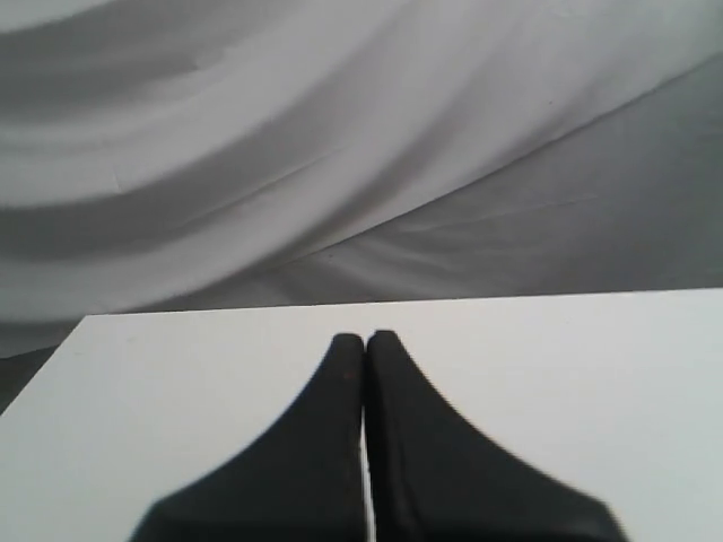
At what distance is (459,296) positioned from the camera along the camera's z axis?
130.4 centimetres

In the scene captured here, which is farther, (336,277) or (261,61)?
(336,277)

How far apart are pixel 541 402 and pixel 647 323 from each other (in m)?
0.169

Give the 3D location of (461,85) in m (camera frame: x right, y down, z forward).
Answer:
(0.191, -0.300, 1.042)

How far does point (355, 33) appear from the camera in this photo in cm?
98.7

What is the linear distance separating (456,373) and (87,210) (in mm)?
910

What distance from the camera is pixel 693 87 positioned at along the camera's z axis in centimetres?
105.8

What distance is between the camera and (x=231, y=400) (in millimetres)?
613

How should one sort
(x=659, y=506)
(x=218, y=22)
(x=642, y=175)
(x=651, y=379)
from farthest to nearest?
1. (x=642, y=175)
2. (x=218, y=22)
3. (x=651, y=379)
4. (x=659, y=506)

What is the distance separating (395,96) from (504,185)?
1.009 feet

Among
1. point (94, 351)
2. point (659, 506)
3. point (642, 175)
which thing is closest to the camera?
point (659, 506)

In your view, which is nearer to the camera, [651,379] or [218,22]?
[651,379]

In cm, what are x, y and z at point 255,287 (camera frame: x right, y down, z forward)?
(-24.4, 9.8, 130.9)

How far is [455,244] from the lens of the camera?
1.246 meters

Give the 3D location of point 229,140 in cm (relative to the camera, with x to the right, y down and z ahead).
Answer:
(-25.3, -20.6, 109.1)

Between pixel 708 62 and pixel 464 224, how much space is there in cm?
53.8

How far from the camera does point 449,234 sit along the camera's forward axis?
1.236m

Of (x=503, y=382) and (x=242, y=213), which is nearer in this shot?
(x=503, y=382)

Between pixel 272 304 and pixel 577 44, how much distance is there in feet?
2.784

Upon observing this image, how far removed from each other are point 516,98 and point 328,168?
1.283 ft

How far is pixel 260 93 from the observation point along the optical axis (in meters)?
1.046

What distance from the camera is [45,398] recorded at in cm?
66.0

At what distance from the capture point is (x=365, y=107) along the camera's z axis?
1.063 meters
